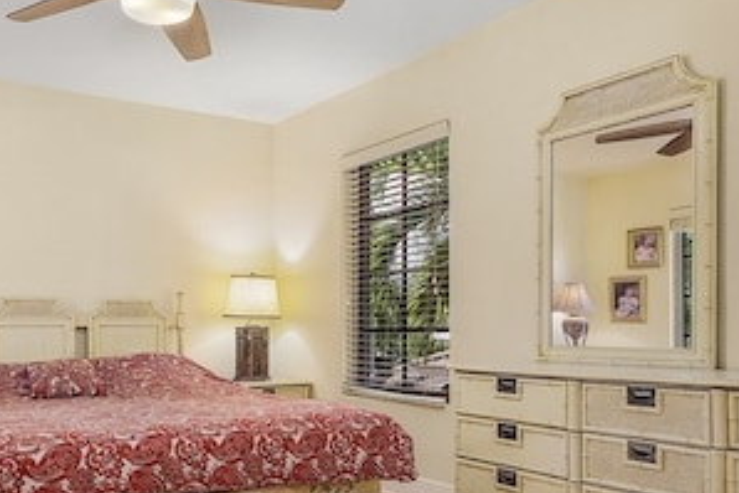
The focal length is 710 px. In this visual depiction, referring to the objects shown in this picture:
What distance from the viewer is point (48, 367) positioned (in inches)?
153

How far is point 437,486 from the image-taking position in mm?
4232

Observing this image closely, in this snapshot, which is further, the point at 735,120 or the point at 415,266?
the point at 415,266

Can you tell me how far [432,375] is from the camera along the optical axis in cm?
447

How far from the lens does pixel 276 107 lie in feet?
17.9

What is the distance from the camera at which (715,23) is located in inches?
132

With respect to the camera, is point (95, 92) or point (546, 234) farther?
point (95, 92)

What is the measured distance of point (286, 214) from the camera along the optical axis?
566cm

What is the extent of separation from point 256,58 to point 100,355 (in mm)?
2181

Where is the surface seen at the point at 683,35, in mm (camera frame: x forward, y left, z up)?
(3448, -1247, 838)

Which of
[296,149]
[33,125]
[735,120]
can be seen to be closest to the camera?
[735,120]

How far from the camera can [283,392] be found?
5.07 metres

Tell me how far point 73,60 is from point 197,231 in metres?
1.52

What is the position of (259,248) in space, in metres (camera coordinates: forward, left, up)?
(5.65, 0.90, -0.03)

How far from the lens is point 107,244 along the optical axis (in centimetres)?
483

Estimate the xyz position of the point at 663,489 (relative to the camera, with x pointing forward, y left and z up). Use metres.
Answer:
(2.73, -1.03, -0.89)

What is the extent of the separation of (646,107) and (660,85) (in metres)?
0.10

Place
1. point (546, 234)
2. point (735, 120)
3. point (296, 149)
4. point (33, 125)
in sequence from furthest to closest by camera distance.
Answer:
point (296, 149) > point (33, 125) > point (546, 234) > point (735, 120)

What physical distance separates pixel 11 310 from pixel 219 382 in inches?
57.6

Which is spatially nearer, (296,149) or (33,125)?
(33,125)

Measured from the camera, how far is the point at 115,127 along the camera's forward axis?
16.4 feet

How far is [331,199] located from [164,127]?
4.37ft

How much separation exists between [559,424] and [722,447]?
2.01ft
